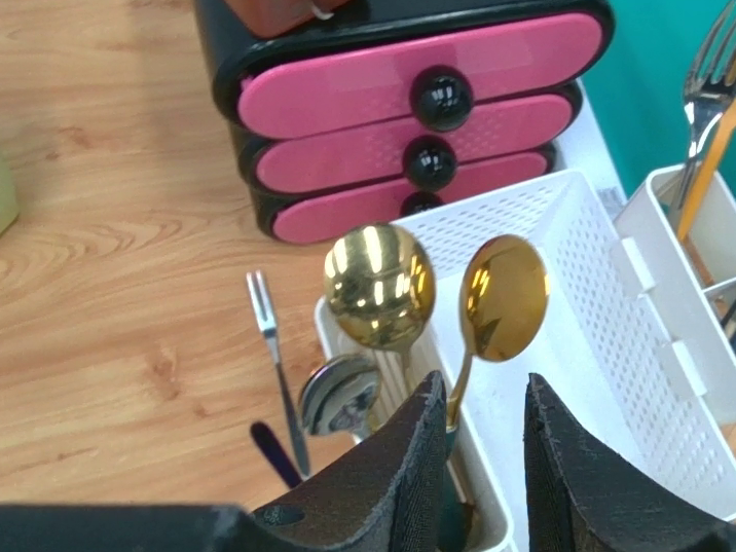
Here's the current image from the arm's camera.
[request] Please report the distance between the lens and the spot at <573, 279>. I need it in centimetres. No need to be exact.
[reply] I'd say 41 centimetres.
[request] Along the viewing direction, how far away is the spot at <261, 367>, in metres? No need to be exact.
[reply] Estimated at 0.43 metres.
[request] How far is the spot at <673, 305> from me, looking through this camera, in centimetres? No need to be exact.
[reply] I'd say 31 centimetres.
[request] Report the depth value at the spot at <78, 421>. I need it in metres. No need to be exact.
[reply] The depth is 0.41 metres.
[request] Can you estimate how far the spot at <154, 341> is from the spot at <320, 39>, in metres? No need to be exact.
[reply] About 0.23 metres apart.
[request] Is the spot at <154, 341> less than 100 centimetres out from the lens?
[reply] yep
